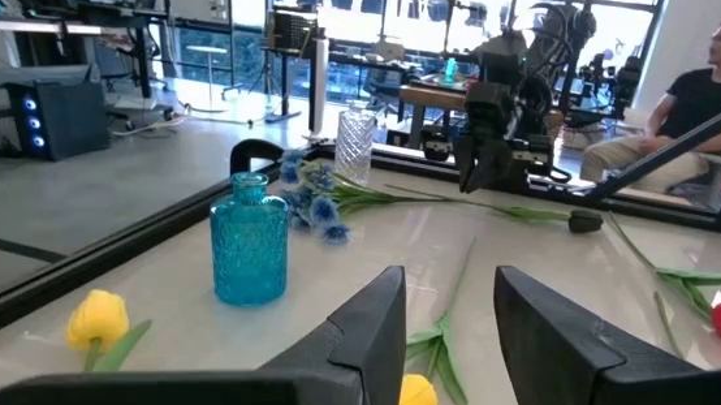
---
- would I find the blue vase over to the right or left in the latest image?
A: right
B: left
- B
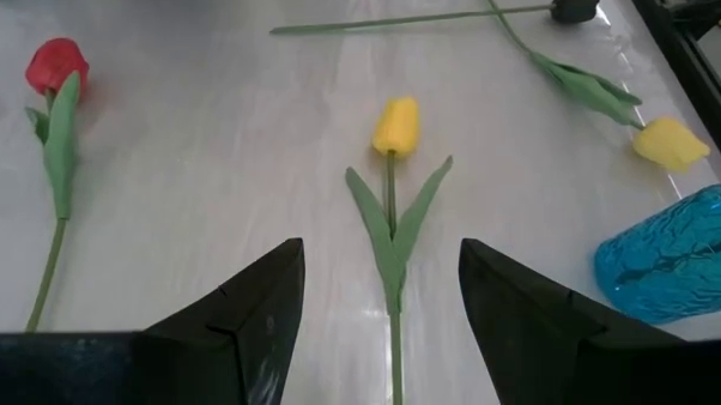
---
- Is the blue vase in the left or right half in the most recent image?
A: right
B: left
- A
